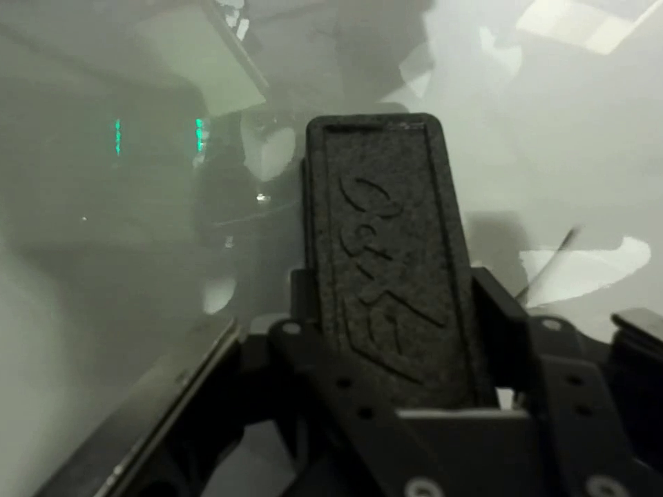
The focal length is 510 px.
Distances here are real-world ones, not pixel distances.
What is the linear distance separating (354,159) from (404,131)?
22 mm

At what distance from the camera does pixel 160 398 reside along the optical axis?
0.309 ft

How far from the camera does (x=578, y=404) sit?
0.299 ft

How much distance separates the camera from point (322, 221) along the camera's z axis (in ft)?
0.53

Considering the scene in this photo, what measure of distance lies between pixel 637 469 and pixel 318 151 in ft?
0.41

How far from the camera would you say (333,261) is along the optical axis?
15.5 cm

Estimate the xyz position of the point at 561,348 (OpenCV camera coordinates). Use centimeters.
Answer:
(5.1, 2.2, 11.5)

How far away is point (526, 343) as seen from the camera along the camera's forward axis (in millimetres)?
121

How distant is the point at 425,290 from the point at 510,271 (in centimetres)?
6.5

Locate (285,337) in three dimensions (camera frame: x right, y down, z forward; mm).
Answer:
(-11, 21, 118)

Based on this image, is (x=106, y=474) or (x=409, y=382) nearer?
(x=106, y=474)

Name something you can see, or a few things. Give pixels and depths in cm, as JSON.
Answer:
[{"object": "eraser", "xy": [385, 255], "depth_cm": 15.7}]

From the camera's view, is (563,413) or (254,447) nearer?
(563,413)

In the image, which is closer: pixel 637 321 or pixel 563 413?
pixel 563 413

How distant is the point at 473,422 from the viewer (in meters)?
0.10

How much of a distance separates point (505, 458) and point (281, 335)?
0.178 ft

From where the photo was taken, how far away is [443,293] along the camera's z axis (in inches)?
6.00

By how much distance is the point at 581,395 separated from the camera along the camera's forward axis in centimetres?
9.4
